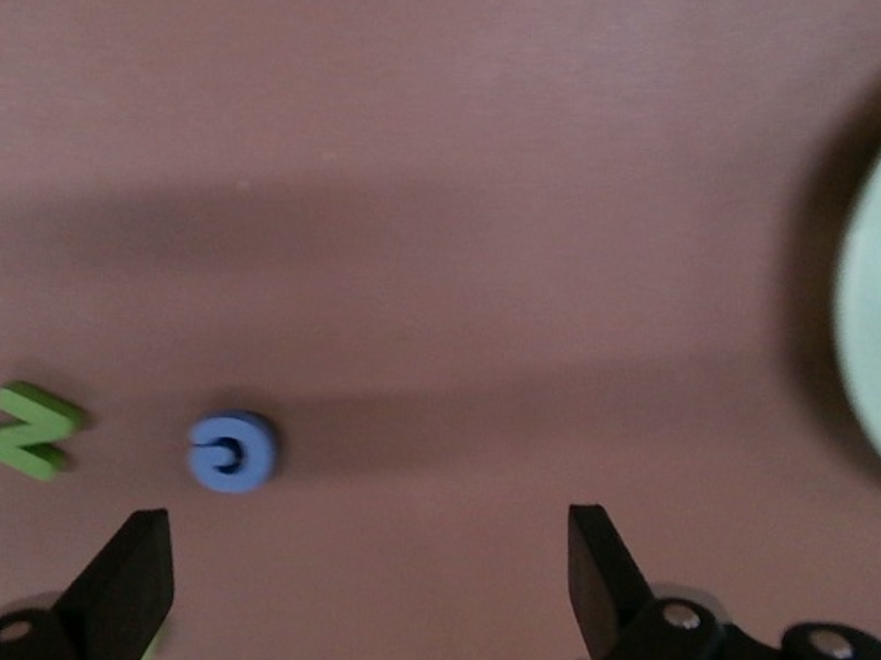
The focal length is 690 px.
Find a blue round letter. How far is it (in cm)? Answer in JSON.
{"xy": [232, 452], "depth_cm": 26.0}
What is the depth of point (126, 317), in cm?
25.6
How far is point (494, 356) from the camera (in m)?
0.259
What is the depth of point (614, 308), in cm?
25.5
